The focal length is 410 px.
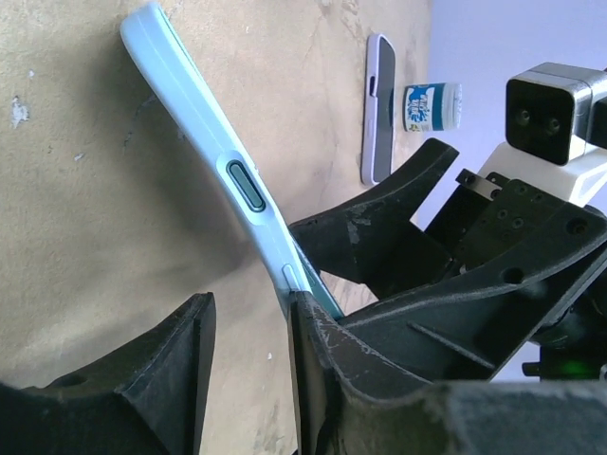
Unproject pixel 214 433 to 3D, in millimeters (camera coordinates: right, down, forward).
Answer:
(-50, 115, 222)

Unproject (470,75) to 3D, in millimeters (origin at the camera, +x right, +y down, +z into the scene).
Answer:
(289, -264, 729)

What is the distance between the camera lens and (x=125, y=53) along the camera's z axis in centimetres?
14.8

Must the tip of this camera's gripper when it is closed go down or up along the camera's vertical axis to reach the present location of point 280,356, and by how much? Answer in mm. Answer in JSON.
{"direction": "down", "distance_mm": 65}

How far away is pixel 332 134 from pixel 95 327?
25.2 centimetres

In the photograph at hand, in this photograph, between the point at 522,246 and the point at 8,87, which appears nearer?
the point at 8,87

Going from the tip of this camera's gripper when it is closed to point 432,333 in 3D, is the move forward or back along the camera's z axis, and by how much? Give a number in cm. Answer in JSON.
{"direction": "forward", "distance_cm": 2.9}

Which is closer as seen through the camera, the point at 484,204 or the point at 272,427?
the point at 484,204

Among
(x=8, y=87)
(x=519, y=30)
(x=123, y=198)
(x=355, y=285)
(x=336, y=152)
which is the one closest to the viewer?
(x=8, y=87)

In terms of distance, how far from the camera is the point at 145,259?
16.5 cm

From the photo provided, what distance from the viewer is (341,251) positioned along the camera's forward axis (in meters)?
0.24

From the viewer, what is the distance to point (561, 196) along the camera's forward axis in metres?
0.21

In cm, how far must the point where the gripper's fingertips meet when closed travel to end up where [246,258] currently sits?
9.1

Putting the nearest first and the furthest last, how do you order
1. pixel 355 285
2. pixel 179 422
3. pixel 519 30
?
pixel 179 422 → pixel 355 285 → pixel 519 30

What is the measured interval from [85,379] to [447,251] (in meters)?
0.20

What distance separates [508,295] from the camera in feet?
0.59

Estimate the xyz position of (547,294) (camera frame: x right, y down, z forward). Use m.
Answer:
(0.103, 0.028, 0.178)

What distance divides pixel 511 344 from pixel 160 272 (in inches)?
6.13

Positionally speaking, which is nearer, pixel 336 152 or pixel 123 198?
pixel 123 198

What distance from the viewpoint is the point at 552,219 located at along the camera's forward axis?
0.18m

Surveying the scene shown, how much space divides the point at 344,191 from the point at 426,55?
44.4cm

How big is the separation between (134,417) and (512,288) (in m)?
0.15

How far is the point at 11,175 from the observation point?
0.11 meters

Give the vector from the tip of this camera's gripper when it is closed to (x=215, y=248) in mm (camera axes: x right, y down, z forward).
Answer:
(-27, -15, 62)

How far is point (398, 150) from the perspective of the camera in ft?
1.88

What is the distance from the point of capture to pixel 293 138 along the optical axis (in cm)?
27.9

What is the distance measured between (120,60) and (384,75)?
338mm
